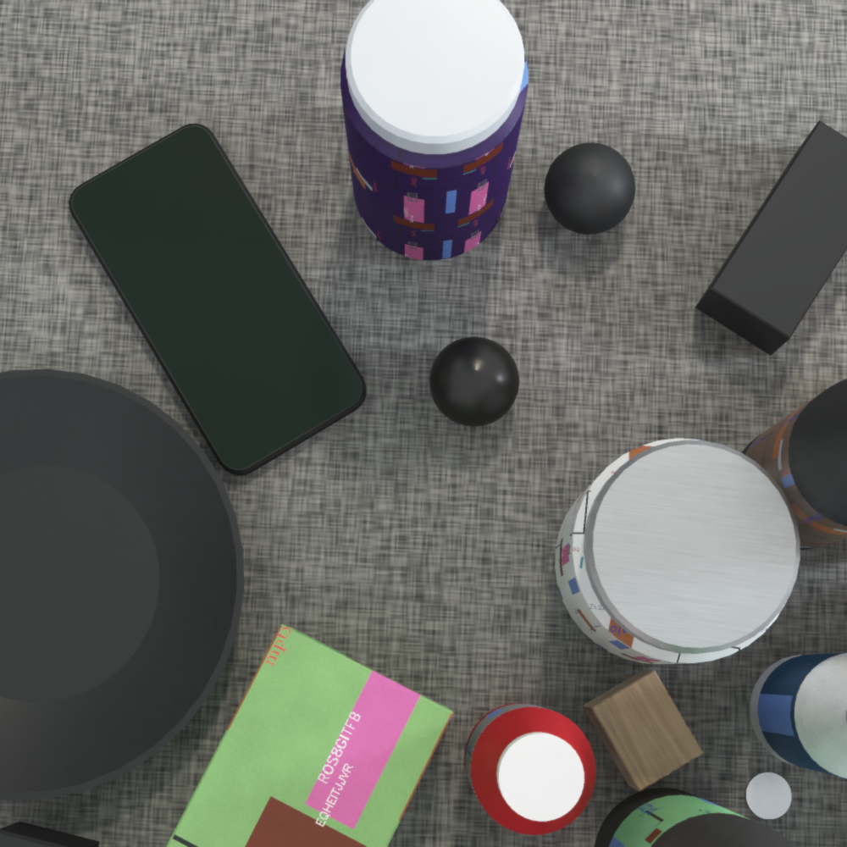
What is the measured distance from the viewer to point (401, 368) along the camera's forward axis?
660 millimetres

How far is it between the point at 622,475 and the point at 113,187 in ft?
0.88

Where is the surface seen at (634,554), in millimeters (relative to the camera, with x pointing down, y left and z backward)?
(48, -78, -549)

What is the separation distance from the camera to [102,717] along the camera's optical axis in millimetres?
625

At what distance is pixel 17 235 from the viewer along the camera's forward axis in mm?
669

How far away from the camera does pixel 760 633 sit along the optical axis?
564mm

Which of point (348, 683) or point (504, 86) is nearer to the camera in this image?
point (504, 86)

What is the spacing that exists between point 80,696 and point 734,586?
0.914 ft

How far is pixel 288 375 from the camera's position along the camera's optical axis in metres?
0.65

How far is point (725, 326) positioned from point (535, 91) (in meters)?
0.14

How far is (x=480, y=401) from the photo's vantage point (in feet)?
2.04

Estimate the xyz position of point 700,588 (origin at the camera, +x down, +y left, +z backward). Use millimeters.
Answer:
(61, -102, -548)

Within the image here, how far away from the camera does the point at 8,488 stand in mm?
646

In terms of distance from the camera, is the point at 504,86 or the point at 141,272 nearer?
the point at 504,86

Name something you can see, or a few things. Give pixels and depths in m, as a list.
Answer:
- coin [768, 795]: 0.629 m
- jar [678, 553]: 0.550 m

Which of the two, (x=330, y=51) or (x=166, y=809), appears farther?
(x=330, y=51)

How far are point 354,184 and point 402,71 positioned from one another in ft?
0.36

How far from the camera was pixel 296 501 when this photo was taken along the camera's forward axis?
0.65 m
